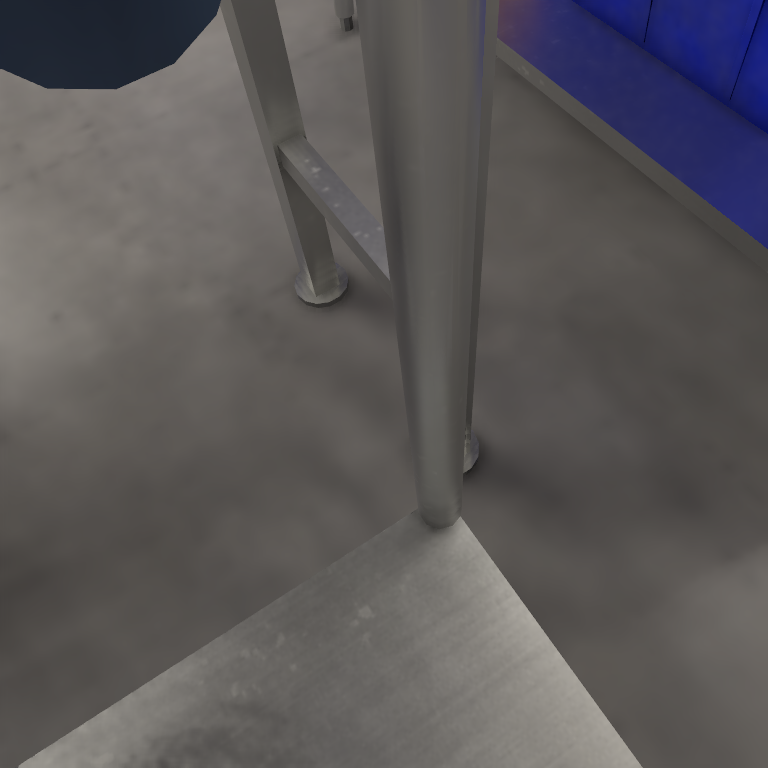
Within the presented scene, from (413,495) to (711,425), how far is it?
14.88 inches

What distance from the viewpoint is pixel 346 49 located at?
1255mm

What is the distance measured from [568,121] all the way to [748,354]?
49.6 centimetres

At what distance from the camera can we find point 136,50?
31.6 centimetres

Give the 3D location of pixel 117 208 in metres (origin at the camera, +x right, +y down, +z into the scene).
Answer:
(-0.439, -0.289, 1.097)

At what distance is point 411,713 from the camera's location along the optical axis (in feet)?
1.622

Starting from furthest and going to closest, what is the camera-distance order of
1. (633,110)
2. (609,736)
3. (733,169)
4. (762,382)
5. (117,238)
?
(117,238) > (762,382) > (633,110) > (733,169) > (609,736)

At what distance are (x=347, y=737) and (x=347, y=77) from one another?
1094mm

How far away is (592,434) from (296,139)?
1.626 feet

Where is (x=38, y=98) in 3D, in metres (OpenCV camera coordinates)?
(-0.655, -0.541, 1.261)

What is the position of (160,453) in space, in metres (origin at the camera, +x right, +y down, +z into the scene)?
(-0.291, 0.091, 0.867)

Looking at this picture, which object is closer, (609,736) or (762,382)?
(609,736)

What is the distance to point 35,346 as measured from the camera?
970 mm

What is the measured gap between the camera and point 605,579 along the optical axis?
742 mm

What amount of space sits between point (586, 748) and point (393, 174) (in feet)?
1.431

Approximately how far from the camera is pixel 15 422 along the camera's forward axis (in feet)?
2.982

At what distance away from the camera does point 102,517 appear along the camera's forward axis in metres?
0.829

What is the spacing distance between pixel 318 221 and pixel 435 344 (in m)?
0.577

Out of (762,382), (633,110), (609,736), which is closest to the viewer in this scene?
(609,736)

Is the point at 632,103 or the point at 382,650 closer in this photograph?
the point at 382,650

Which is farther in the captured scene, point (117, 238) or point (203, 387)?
point (117, 238)

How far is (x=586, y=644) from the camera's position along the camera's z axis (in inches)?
27.97

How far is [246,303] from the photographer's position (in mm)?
976
